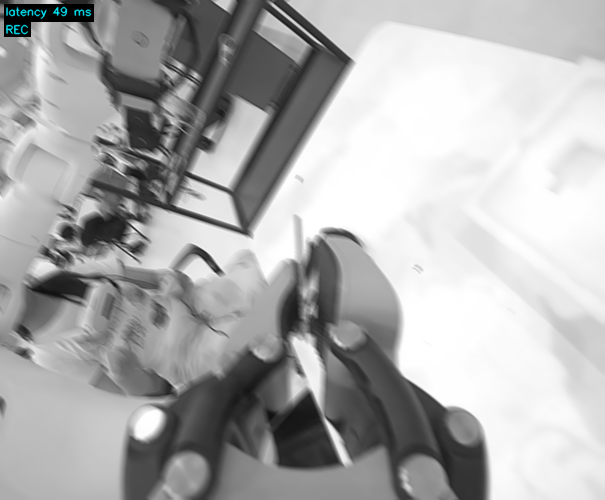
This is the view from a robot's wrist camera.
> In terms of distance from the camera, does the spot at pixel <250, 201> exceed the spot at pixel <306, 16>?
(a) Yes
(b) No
b
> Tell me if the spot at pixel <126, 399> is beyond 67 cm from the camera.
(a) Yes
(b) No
b
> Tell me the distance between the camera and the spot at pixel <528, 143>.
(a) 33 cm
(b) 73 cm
a
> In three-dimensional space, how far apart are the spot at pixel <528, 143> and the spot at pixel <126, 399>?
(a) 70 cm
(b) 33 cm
a
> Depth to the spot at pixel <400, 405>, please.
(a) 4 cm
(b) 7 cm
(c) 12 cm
b
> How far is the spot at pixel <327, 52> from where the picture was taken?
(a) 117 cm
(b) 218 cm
a
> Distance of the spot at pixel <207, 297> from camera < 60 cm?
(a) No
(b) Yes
a
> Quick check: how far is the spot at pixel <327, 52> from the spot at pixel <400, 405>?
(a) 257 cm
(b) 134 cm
b
